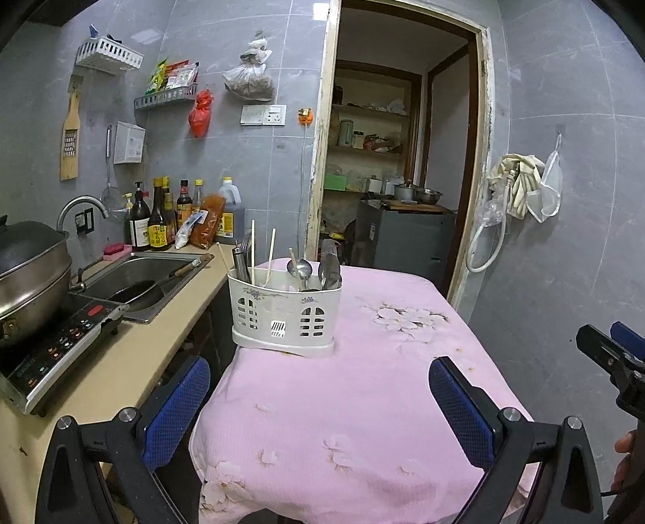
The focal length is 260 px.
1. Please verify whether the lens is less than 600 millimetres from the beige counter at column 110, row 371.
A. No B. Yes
B
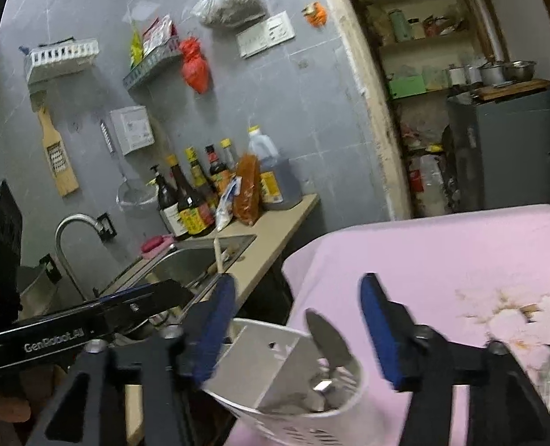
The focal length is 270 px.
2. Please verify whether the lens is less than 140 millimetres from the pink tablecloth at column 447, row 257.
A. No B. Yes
A
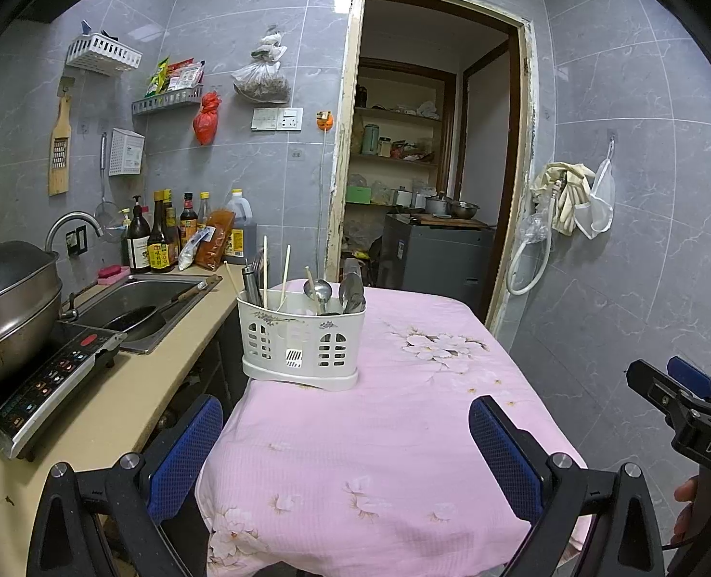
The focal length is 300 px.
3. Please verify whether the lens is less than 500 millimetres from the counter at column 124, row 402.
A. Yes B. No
A
